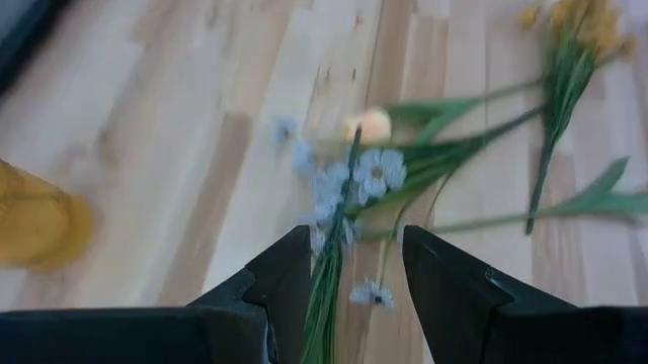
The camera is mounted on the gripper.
gripper translation to the peach tulip bud at pixel [375, 121] - right by 3.1 cm, up by 1.0 cm, forward by 19.3 cm
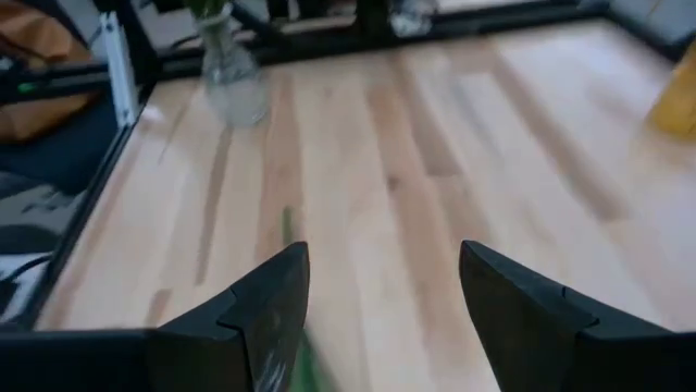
gripper translation to the vase at pixel [231, 74] - left by 15.9 cm, up by 4.7 cm, forward by 35.2 cm
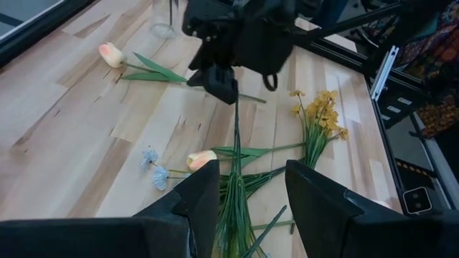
gripper translation to the green flower stem at pixel [284, 222] - right by 6.9 cm, down by 19.6 cm, forward by 18.9 cm
